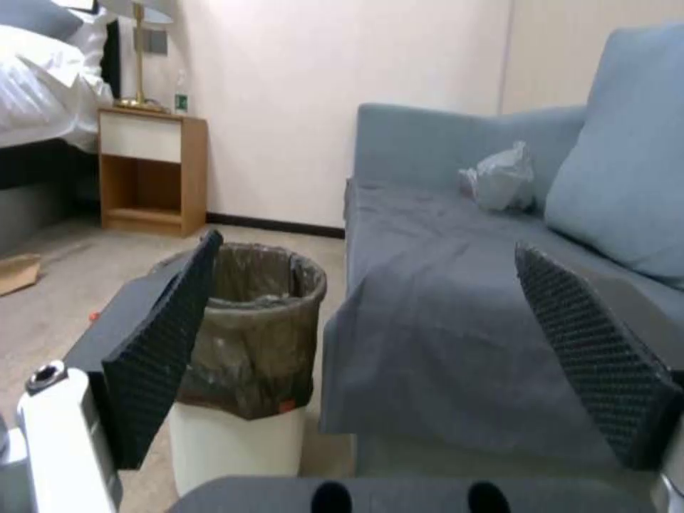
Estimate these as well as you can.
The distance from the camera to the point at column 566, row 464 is 51.0 cm.
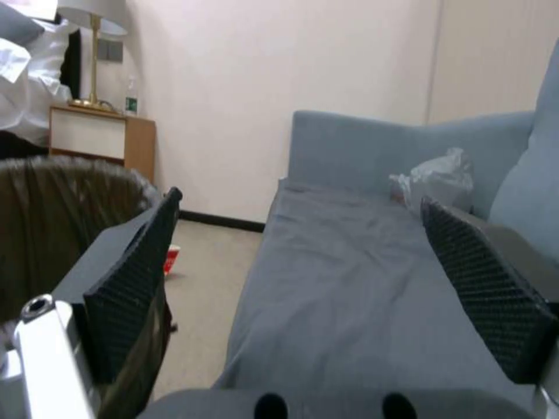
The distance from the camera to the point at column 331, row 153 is 146.9 cm.
